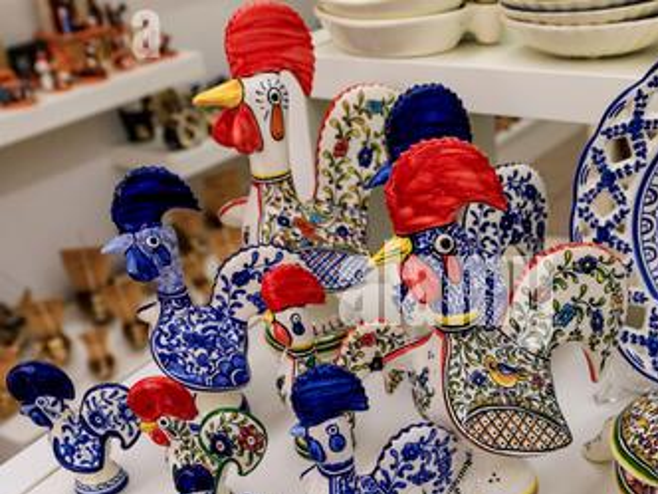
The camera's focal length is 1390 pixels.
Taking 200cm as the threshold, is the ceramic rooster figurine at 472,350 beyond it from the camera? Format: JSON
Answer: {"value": false}
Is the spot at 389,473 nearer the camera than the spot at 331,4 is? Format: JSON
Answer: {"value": true}
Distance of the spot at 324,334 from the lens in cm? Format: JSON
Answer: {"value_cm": 117.3}
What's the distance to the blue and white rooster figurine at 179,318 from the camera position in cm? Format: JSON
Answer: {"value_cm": 110.1}
